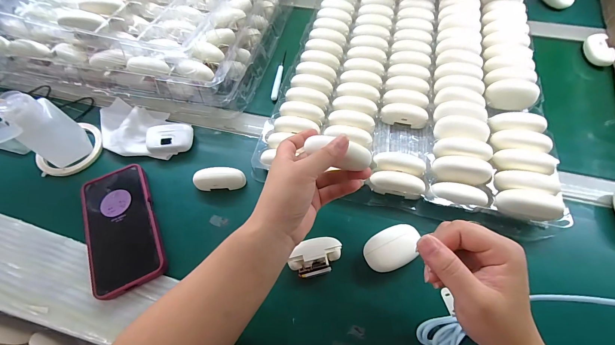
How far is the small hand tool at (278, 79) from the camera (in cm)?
51.3
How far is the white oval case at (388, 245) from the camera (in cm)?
34.0
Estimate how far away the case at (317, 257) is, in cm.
33.6
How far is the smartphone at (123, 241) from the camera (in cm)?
36.9
